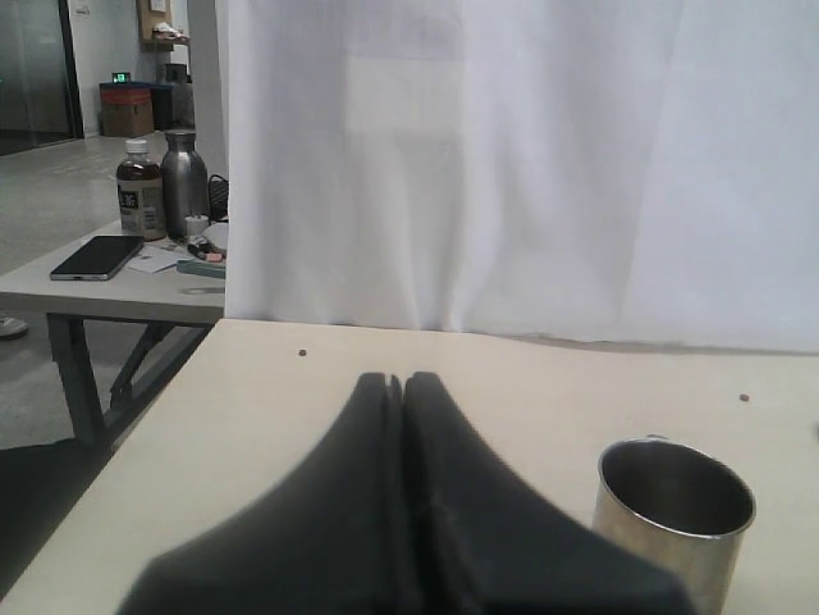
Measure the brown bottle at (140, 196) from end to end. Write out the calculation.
Physical span ≈ 15.9 cm
Edge pixels: (136, 139), (143, 238)
Apparent span = √((143 − 136)² + (238 − 139)²) = 99 px
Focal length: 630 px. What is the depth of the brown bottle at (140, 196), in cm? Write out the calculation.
Depth = focal length × physical span / apparent span = 630 × 15.9 / 99 = 101.2 cm
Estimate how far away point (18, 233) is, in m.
2.852
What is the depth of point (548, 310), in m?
0.700
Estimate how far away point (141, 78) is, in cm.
487.5
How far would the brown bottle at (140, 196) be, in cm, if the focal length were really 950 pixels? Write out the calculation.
Depth = focal length × physical span / apparent span = 950 × 15.9 / 99 = 152.6 cm
